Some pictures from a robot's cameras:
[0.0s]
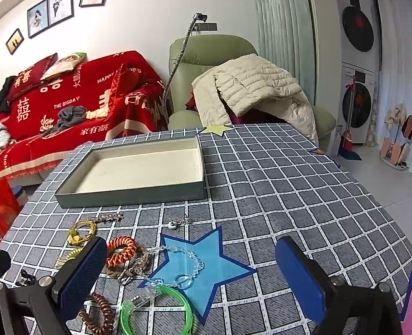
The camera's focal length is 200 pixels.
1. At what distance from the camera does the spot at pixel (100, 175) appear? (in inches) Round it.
16 inches from the camera.
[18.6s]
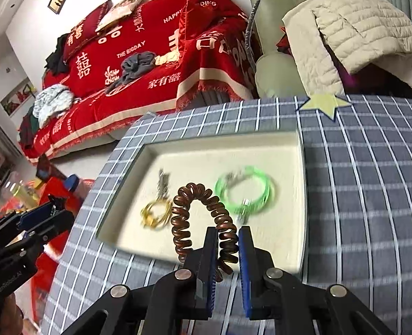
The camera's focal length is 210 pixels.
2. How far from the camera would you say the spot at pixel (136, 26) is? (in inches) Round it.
Somewhere near 53 inches.
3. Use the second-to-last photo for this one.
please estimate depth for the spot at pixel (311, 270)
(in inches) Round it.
About 3 inches.
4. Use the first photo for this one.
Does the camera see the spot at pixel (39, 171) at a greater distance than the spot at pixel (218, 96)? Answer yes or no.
Yes
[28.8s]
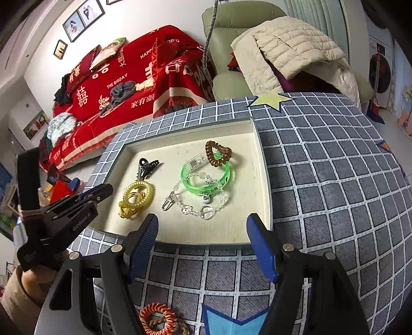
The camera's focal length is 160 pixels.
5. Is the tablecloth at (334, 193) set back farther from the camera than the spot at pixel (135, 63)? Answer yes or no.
No
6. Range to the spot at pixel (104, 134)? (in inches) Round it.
I'd estimate 44 inches.
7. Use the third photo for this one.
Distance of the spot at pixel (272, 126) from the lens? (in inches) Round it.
Estimated at 11 inches.
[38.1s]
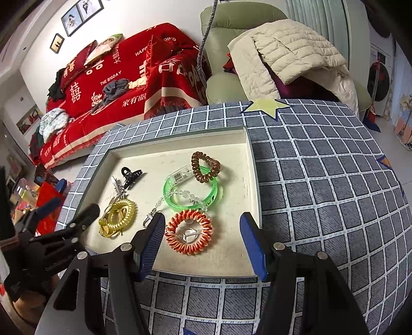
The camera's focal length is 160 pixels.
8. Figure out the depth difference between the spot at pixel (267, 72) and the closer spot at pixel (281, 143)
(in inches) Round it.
Something like 8 inches.
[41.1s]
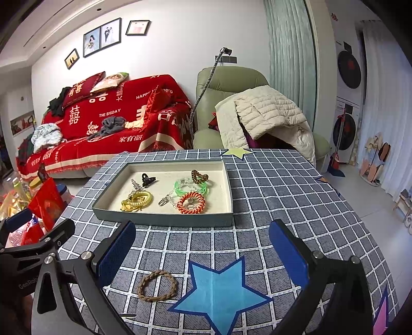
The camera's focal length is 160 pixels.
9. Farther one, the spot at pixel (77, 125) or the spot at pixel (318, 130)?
The more distant is the spot at pixel (77, 125).
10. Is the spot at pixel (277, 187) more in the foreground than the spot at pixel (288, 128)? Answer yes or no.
Yes
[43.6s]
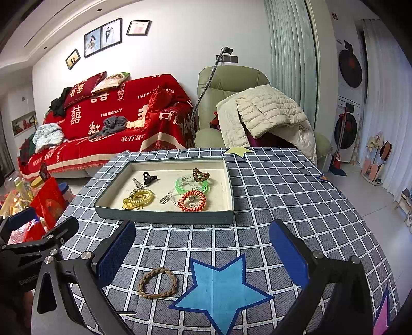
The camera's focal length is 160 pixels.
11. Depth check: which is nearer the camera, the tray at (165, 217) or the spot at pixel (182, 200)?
The tray at (165, 217), by the look of it.
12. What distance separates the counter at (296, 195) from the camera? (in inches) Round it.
Its depth is about 13 inches.
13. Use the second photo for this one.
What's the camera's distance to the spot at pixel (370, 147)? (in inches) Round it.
10 inches from the camera.
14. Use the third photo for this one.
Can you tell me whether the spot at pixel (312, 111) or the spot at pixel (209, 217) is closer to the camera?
It's the spot at pixel (209, 217).
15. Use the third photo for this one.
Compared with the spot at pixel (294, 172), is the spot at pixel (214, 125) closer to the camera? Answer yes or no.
No
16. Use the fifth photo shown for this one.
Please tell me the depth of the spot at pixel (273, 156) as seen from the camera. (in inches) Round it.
21 inches.
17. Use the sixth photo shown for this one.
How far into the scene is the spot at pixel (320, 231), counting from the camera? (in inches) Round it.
I'd estimate 9 inches.
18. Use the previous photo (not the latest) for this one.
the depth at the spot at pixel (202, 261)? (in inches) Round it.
It's roughly 9 inches from the lens.
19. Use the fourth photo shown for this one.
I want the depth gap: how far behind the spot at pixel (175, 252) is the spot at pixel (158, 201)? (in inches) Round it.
Roughly 2 inches.
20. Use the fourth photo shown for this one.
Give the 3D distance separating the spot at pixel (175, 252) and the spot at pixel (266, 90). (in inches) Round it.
They're about 22 inches apart.
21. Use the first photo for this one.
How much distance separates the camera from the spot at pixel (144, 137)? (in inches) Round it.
That's 24 inches.
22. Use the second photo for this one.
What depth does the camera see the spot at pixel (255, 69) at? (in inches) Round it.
The camera is 30 inches from the spot at pixel (255, 69).
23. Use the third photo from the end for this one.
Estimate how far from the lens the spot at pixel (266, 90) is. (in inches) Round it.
Roughly 18 inches.
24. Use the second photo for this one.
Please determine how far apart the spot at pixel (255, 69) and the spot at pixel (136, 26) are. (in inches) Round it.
Around 48 inches.
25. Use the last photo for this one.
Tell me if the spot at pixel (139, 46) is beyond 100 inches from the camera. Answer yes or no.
No
